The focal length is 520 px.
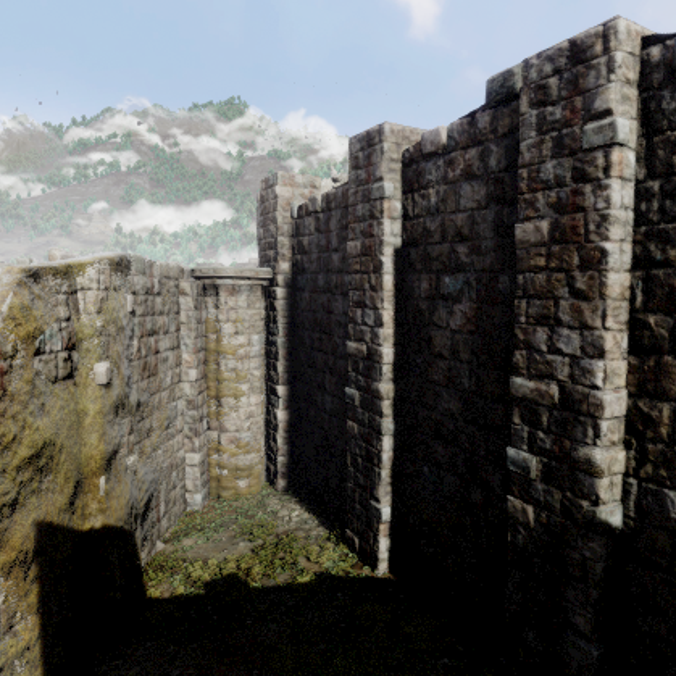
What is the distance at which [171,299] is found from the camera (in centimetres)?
1198

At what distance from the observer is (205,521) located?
40.4 feet

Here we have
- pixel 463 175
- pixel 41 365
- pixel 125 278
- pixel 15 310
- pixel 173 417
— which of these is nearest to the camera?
pixel 15 310

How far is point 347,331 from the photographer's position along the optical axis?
1139 cm

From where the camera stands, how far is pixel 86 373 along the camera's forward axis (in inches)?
305

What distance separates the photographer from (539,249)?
21.4ft

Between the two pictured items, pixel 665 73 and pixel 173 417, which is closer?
pixel 665 73

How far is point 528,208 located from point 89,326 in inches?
253

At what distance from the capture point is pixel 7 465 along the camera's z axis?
5983mm

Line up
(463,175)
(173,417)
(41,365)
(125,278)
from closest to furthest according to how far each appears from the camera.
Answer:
(41,365) < (463,175) < (125,278) < (173,417)

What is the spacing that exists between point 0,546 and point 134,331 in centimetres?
466

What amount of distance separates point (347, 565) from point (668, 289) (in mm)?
7482

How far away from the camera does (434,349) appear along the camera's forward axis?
8875 mm

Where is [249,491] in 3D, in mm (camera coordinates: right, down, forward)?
(-2449, 4208, 14004)

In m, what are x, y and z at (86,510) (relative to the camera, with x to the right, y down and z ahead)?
(-3.94, 2.70, 7.90)

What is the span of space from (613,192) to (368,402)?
18.6 ft

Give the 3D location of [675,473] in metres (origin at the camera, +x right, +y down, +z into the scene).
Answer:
(3.60, 1.46, 5.60)

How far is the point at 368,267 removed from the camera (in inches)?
388

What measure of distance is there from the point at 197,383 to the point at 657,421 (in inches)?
398

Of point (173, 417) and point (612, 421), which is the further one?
point (173, 417)

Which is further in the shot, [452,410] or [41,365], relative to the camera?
[452,410]

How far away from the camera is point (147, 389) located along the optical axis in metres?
10.5

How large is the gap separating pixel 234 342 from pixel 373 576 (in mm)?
6736
